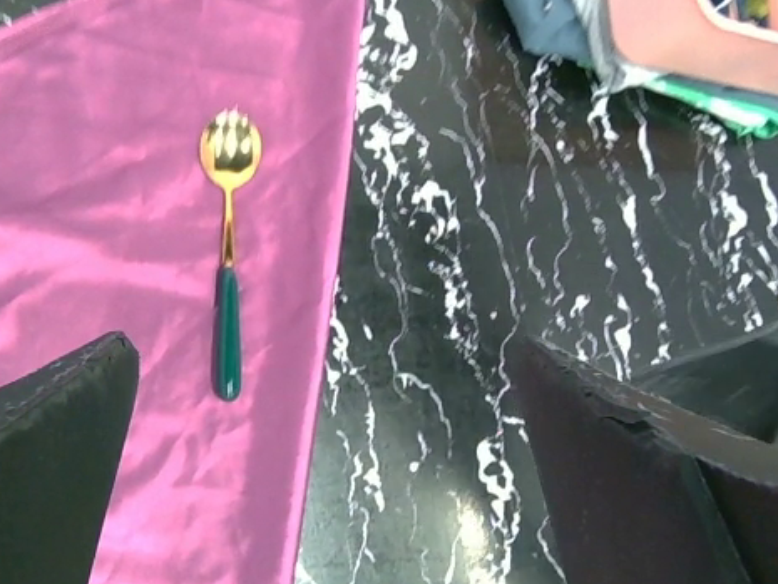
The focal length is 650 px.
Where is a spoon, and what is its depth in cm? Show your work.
Position in the image: (230, 144)
Edges: (230, 111), (230, 400)
Size in the image = 400 - 111 = 289 px
Real size ≈ 19.0 cm
Distance from the camera = focal length · real size / size in the image = 650 · 19.0 / 289 = 42.7 cm
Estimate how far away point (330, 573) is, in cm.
40.6
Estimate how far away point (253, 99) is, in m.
0.449
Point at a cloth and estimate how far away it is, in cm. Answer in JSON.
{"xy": [10, 201], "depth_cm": 38.3}
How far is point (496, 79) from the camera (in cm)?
53.0
